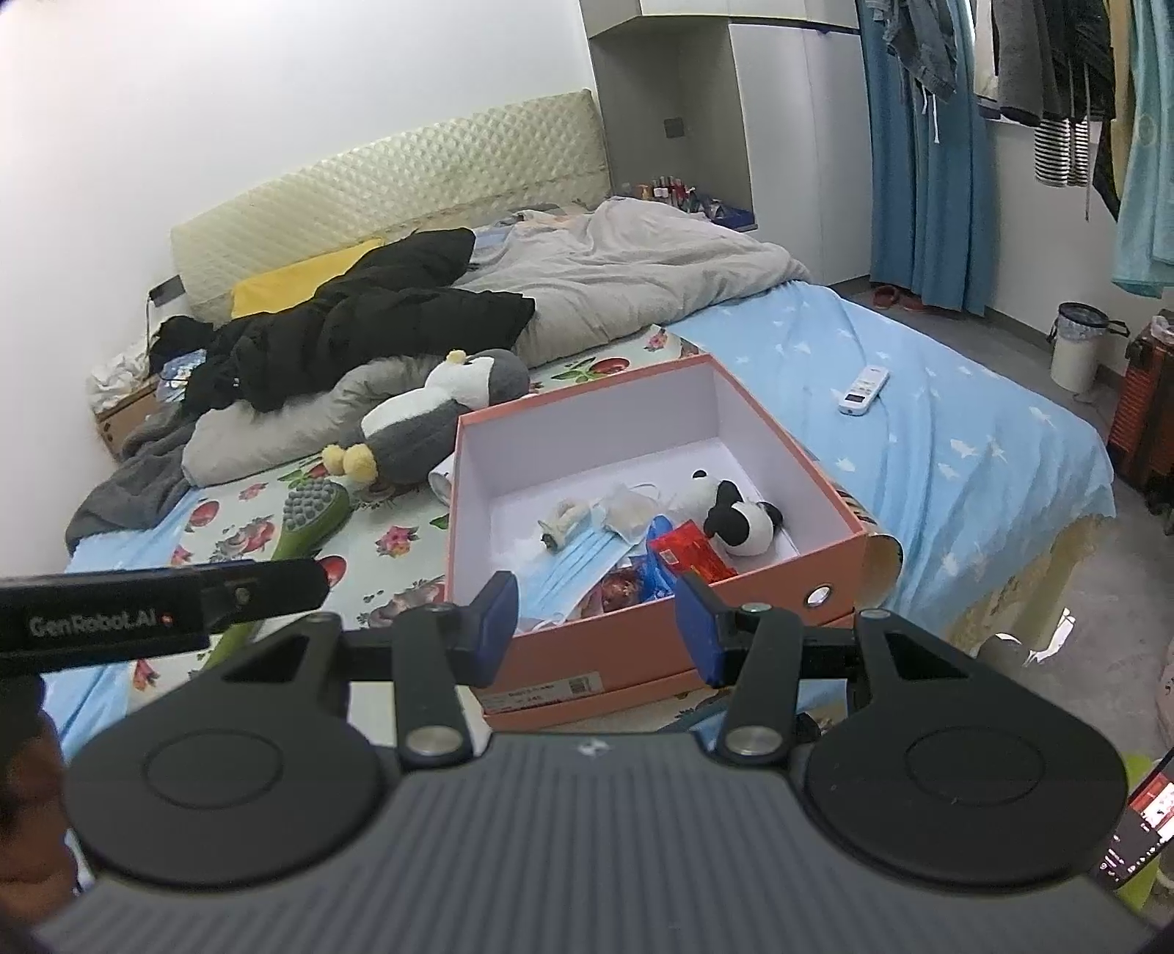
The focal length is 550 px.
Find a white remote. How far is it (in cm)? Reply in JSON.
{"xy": [858, 398], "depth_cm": 69.3}
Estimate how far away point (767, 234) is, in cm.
205.6
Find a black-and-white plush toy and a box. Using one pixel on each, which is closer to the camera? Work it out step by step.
Black-and-white plush toy: at (743, 528), depth ≈ 47.7 cm
Box: at (646, 425), depth ≈ 66.6 cm
Comparison: 47.7 < 66.6
Answer: black-and-white plush toy
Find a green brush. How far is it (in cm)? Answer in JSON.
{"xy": [315, 511], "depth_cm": 65.8}
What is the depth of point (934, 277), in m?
2.010
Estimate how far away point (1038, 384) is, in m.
1.572
